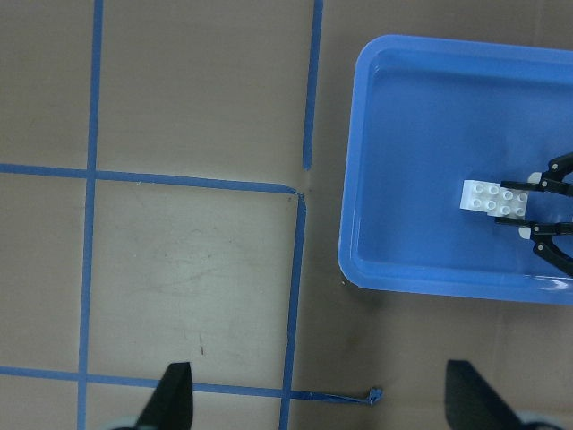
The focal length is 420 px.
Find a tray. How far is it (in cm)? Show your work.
Pixel: (358, 179)
Edge pixels: (453, 295), (474, 42)
Span in the image = √((474 − 453)² + (295 − 42)²) = 254 px
Real span ≈ 26.6 cm
Depth = focal length × real span ÷ span in the image = 420 × 26.6 ÷ 254 = 44.0 cm
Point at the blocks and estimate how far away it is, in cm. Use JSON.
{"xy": [494, 200], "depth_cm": 45.0}
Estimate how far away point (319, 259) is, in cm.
47.8
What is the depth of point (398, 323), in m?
0.48
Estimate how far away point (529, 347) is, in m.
0.48
